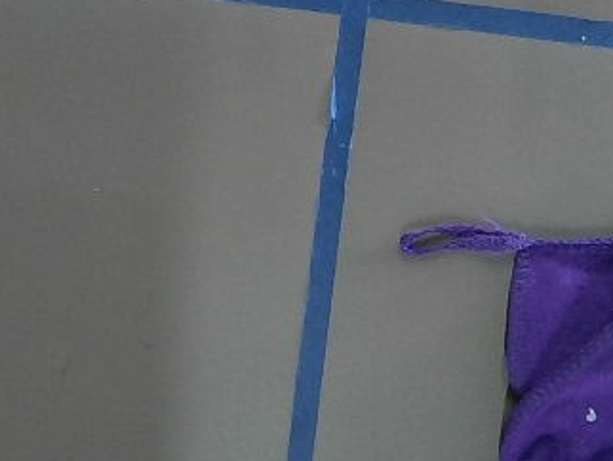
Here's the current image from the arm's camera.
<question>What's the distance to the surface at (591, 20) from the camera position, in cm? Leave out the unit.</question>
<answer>32.8</answer>
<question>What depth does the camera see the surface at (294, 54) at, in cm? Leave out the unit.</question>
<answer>33.0</answer>
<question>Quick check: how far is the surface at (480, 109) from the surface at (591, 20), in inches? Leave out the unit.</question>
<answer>2.1</answer>
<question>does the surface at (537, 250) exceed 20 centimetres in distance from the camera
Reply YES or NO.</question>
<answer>YES</answer>
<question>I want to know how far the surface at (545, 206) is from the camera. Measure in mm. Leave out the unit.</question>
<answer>339</answer>
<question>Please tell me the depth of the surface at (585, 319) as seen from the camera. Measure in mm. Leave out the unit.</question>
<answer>332</answer>
